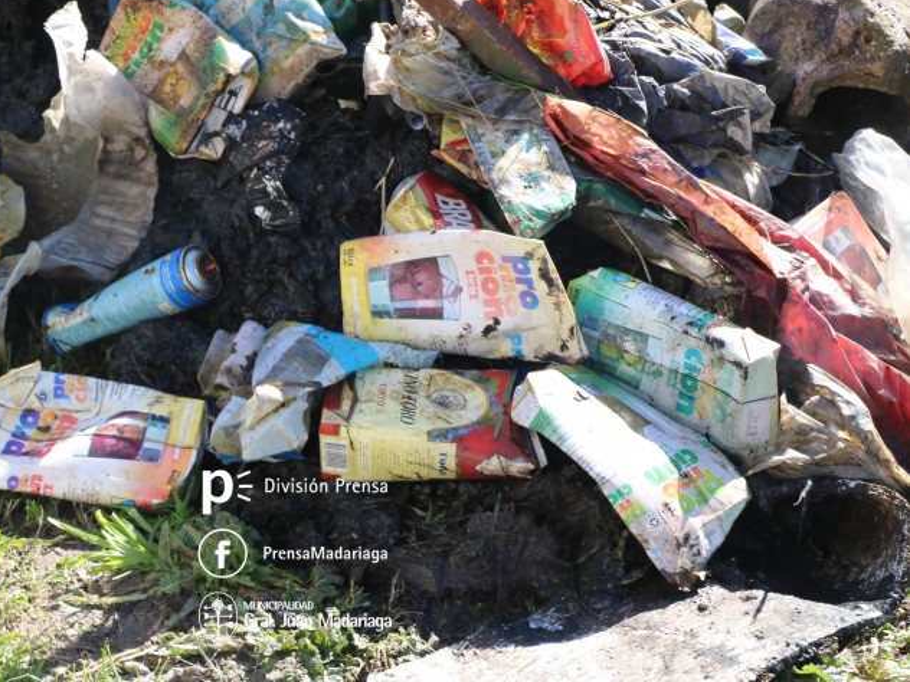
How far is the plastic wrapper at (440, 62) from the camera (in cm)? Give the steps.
Endpoints: (394, 7), (542, 118)
Actual size: about 43.8 cm
Size in the image = sqrt((542 - 394)^2 + (118 - 7)^2) = 185 px
Focal length: about 1230 px
Depth = focal length * actual size / size in the image = 1230 * 43.8 / 185 = 291.2 cm
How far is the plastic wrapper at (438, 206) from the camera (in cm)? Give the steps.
Endpoints: (382, 233), (496, 228)
Actual size: about 26.6 cm
Size in the image = sqrt((496 - 382)^2 + (233 - 228)^2) = 114 px
Depth = focal length * actual size / size in the image = 1230 * 26.6 / 114 = 287.0 cm
